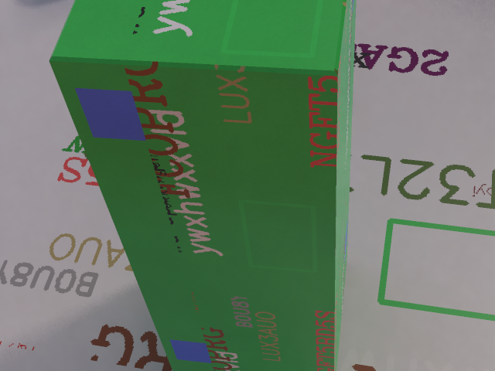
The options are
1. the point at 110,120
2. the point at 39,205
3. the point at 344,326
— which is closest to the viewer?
the point at 110,120

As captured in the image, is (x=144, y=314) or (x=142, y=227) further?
(x=144, y=314)

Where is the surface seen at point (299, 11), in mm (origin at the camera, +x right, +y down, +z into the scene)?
(12, -41, 186)

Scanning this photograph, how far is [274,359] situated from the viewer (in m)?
0.30

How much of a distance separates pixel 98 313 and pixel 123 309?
0.01m

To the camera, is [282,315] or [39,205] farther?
[39,205]

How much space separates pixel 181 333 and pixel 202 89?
140 mm

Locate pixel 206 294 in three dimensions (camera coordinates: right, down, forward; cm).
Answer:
(-1.4, 3.7, 26.9)

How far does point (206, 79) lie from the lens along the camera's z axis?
0.595ft

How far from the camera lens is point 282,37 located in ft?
0.59

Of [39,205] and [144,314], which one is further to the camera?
[39,205]

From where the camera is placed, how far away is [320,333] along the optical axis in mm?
280

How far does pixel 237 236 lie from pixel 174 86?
6.5 centimetres

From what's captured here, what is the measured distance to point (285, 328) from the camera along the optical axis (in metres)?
0.28

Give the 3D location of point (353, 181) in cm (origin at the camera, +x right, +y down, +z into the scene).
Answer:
(5.5, -0.2, 40.1)

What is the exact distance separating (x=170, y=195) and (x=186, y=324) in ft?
0.28

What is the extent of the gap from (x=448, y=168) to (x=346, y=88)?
0.641ft

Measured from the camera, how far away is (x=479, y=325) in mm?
349

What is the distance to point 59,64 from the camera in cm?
18.5

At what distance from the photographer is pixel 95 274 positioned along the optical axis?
0.38 m

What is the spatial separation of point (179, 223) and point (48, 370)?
0.510 ft

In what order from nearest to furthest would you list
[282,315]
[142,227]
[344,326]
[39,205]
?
1. [142,227]
2. [282,315]
3. [344,326]
4. [39,205]

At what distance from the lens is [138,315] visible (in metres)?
0.37
